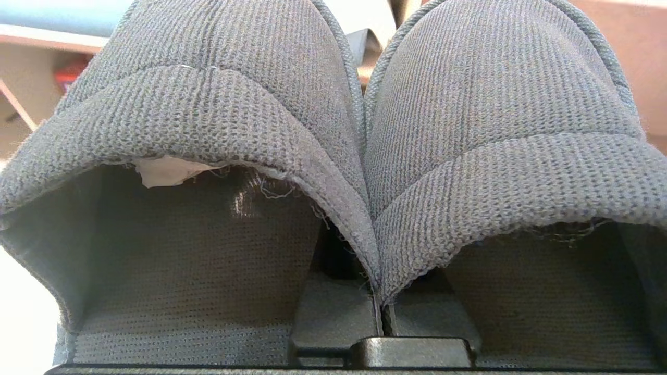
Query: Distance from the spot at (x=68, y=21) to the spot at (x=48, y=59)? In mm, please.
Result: ~198 millimetres
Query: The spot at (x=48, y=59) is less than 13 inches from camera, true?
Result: no
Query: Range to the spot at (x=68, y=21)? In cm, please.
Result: ~59.8 centimetres
